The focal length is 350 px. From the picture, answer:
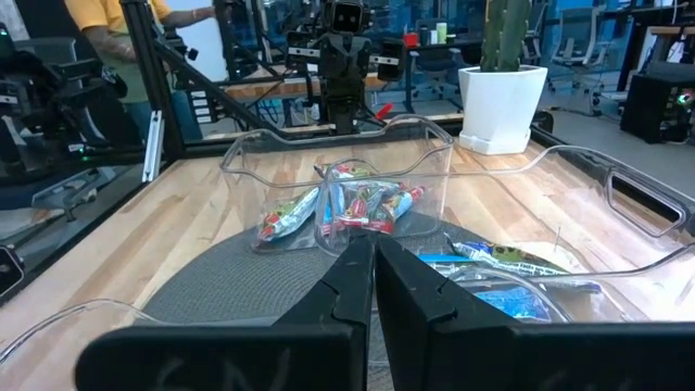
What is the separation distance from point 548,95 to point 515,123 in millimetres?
4723

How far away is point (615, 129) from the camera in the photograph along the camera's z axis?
3190 millimetres

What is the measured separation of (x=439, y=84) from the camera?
193.96 inches

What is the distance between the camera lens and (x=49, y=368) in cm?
28.3

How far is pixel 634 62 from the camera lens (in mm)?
3599

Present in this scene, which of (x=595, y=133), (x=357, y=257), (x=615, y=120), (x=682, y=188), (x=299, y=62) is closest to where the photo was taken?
(x=357, y=257)

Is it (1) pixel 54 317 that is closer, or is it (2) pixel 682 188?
(1) pixel 54 317

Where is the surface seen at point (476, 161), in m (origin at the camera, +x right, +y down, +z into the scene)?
(0.227, -0.053, 0.614)

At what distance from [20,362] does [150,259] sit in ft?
0.48

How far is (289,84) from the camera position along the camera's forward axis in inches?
65.21

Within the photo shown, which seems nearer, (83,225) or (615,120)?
(83,225)

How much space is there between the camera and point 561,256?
0.36 metres

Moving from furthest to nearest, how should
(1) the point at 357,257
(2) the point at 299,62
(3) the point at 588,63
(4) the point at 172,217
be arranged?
(3) the point at 588,63
(2) the point at 299,62
(4) the point at 172,217
(1) the point at 357,257

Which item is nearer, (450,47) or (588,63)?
(450,47)

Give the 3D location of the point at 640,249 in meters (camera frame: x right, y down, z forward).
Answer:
(0.303, 0.059, 0.359)

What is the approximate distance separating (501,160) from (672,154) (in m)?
2.94

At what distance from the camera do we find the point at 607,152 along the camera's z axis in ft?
8.99

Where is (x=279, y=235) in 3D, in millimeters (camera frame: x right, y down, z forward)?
(-77, 51, 417)

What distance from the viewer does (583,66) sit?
4414 mm

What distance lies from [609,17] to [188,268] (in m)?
5.10

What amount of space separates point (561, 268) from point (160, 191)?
1.935 ft

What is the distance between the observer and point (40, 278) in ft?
1.30

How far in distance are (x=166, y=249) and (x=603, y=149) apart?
3302 mm
